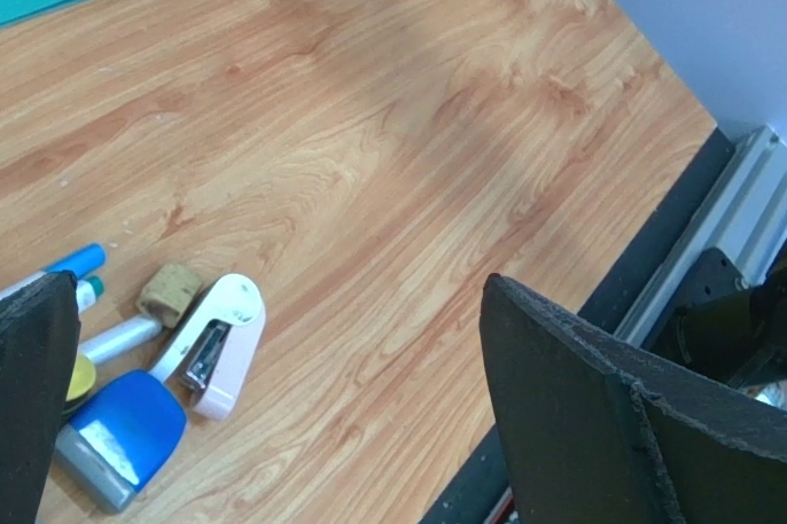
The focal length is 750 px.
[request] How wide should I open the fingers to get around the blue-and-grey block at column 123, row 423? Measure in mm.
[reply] Around 53 mm across.
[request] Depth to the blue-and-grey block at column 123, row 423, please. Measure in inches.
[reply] The blue-and-grey block at column 123, row 423 sits about 12.5 in away.
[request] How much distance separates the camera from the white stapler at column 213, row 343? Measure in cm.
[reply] It's 35.6 cm away.
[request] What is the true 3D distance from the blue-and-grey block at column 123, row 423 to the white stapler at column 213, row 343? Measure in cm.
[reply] Close to 5.8 cm.
